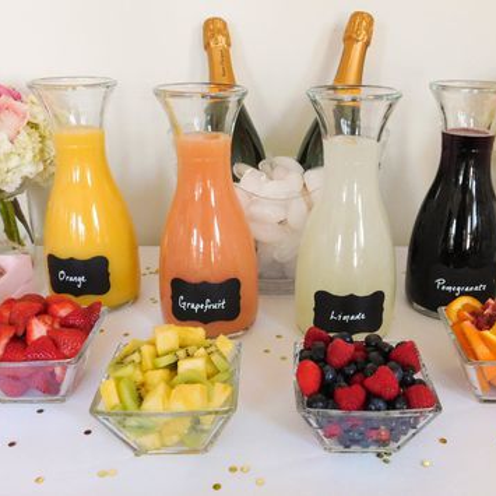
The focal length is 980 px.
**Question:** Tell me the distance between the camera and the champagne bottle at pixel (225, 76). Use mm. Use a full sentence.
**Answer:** The camera sees the champagne bottle at pixel (225, 76) at a depth of 1156 mm.

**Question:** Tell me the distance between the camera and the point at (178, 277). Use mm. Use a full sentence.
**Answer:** The camera sees the point at (178, 277) at a depth of 1022 mm.

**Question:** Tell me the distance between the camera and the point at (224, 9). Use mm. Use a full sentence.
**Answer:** The camera sees the point at (224, 9) at a depth of 1198 mm.

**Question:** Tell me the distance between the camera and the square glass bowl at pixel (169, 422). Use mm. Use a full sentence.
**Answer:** The camera sees the square glass bowl at pixel (169, 422) at a depth of 846 mm.

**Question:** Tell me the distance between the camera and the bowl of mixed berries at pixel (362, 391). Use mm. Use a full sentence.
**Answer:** The camera sees the bowl of mixed berries at pixel (362, 391) at a depth of 846 mm.

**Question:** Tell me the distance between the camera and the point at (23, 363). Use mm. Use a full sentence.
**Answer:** The camera sees the point at (23, 363) at a depth of 898 mm.

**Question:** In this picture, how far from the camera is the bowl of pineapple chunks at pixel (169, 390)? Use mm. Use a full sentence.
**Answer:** The camera's distance to the bowl of pineapple chunks at pixel (169, 390) comes out to 862 mm.

